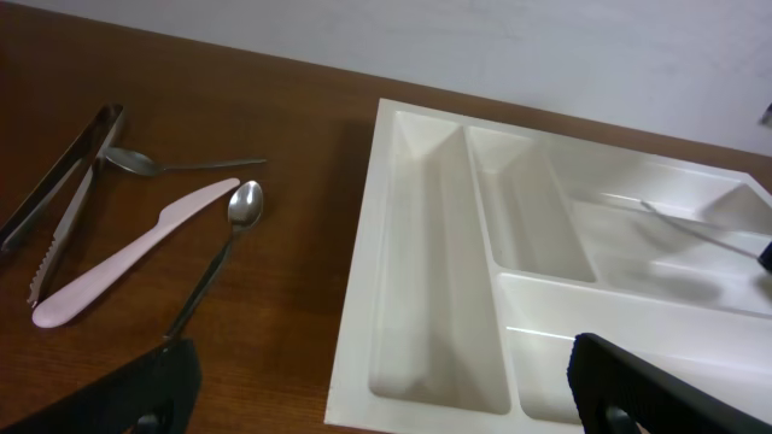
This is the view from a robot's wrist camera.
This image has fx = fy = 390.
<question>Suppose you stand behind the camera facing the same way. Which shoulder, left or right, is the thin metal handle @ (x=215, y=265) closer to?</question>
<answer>left</answer>
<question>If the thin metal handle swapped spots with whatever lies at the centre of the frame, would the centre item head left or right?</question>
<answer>left</answer>
